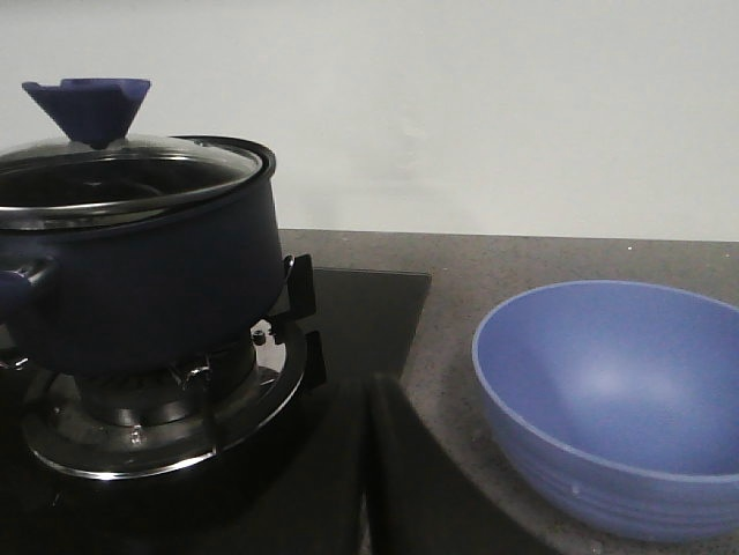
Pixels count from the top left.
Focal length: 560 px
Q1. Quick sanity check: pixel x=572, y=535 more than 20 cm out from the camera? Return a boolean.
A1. true

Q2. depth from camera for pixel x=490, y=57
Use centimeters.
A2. about 52.3 cm

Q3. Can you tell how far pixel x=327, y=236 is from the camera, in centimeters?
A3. about 61.3 cm

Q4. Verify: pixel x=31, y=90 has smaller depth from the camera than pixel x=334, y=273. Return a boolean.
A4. true

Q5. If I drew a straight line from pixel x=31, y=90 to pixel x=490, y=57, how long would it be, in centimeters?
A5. about 38.0 cm

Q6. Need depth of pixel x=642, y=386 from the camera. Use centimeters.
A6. about 32.6 cm

